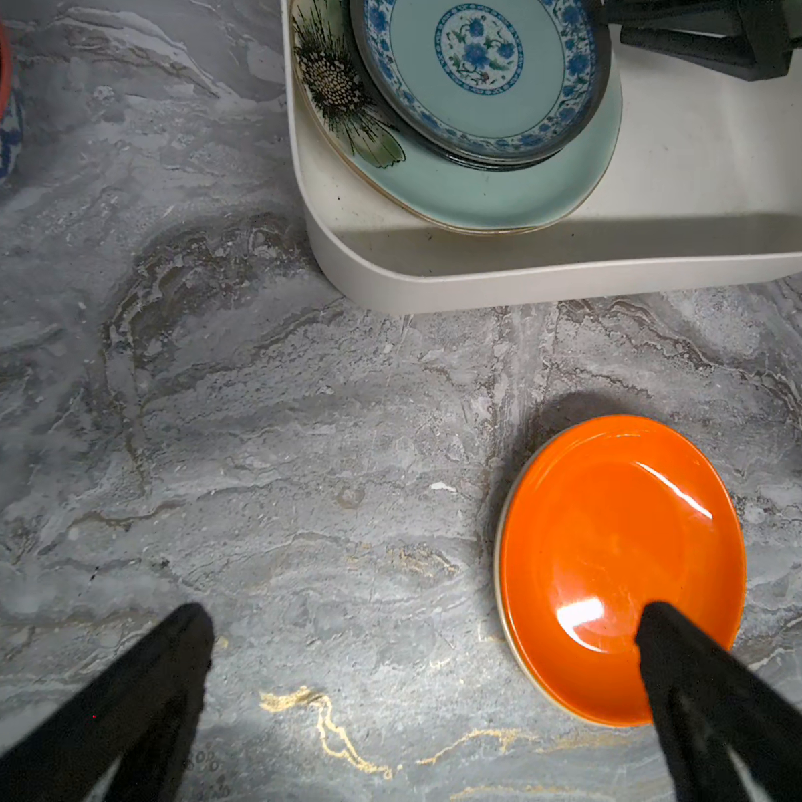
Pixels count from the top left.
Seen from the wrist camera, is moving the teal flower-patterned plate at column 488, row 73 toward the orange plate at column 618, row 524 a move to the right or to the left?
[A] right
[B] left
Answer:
[A] right
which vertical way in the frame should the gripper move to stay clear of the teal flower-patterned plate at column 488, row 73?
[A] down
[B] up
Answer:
[A] down
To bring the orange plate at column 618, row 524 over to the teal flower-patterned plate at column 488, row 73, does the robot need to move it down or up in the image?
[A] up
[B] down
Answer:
[A] up
